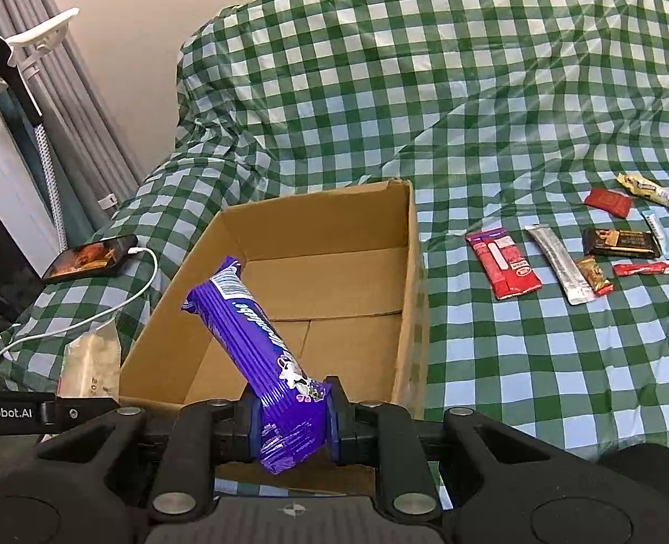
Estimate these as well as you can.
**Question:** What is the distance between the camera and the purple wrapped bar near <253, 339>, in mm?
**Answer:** 134mm or so.

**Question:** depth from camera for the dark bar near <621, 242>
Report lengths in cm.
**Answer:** It's about 45.5cm away.

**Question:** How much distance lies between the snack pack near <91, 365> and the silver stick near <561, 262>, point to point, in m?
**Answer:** Close to 0.516m.

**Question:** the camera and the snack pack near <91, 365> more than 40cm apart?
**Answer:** no

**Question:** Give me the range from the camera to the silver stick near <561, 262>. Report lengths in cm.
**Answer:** It's roughly 47.1cm from the lens.

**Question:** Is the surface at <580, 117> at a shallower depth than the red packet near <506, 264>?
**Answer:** no

